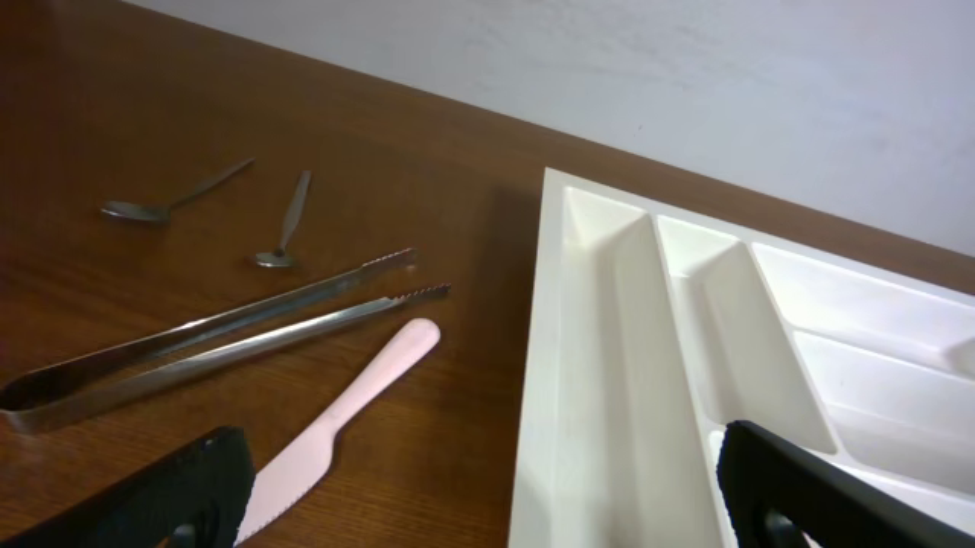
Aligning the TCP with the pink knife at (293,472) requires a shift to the left.
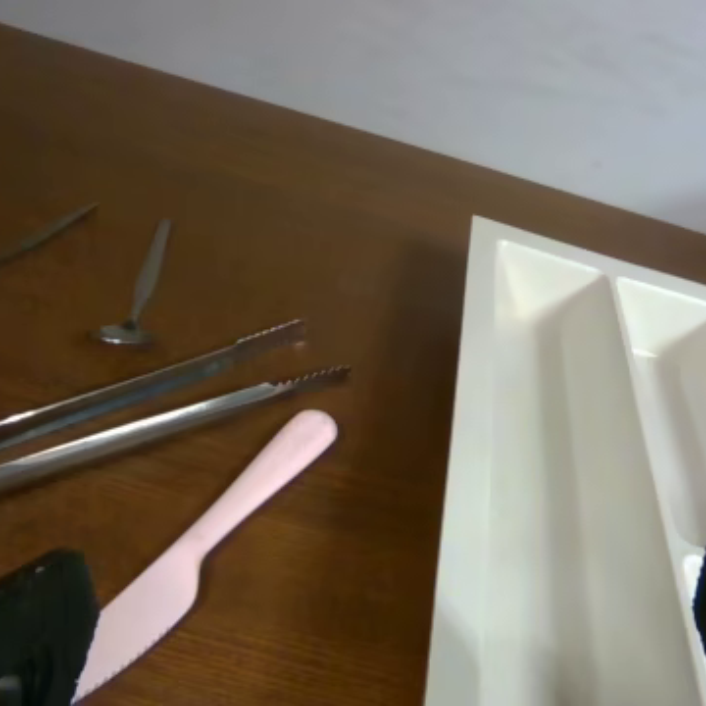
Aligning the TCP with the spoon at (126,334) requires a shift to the left.
